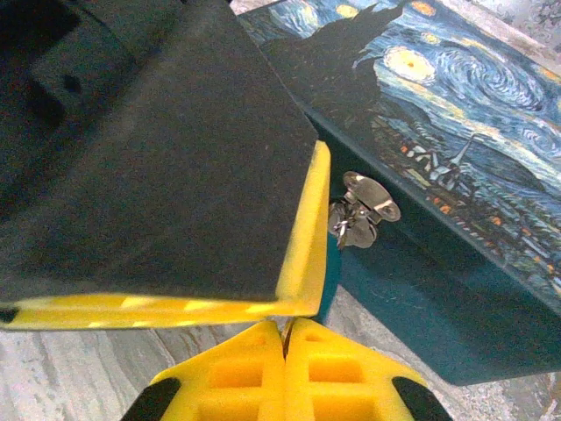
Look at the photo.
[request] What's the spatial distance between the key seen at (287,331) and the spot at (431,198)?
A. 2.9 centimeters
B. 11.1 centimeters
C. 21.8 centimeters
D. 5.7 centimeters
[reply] D
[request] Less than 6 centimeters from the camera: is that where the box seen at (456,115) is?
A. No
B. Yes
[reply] A
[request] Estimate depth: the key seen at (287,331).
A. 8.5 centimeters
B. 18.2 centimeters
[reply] A
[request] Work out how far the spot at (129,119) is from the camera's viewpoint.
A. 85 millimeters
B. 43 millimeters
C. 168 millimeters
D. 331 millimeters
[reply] B
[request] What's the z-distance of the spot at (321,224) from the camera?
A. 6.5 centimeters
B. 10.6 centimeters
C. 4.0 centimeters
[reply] A
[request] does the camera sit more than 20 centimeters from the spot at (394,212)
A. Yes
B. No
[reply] B
